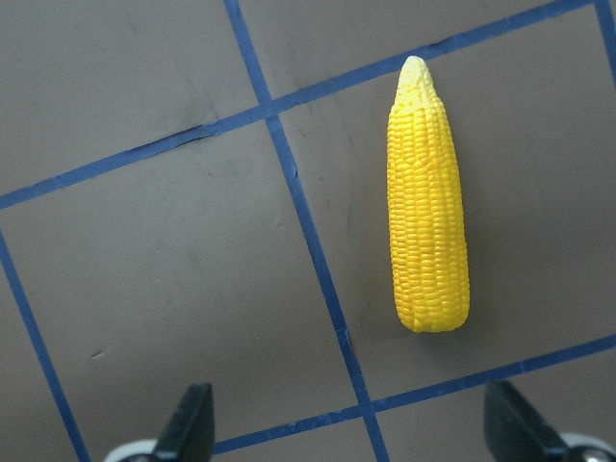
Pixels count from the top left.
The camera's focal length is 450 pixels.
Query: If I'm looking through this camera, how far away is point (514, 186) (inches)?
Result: The camera is 12.6 inches from point (514, 186).
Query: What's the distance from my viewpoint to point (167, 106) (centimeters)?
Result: Approximately 33.1 centimeters.
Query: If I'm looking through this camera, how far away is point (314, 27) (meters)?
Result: Maybe 0.316 meters.
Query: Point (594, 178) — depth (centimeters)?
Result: I'd say 31.4 centimeters.
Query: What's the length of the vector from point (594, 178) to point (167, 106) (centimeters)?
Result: 31.2 centimeters or so.
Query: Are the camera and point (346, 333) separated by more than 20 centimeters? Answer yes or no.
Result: Yes.
